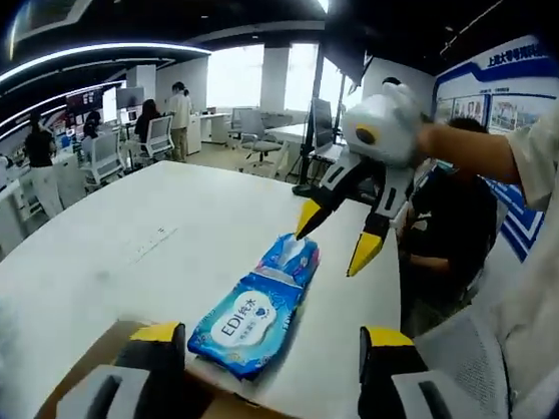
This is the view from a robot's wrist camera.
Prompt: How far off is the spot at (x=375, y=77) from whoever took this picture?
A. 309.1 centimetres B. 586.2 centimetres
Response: A

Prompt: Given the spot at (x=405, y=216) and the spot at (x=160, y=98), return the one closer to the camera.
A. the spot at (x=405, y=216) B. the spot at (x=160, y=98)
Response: A

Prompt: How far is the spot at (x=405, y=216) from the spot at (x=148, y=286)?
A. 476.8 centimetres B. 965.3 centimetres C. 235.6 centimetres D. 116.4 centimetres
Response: D

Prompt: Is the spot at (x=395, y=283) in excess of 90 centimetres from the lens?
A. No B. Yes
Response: A

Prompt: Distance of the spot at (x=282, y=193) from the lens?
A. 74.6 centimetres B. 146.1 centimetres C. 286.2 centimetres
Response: A

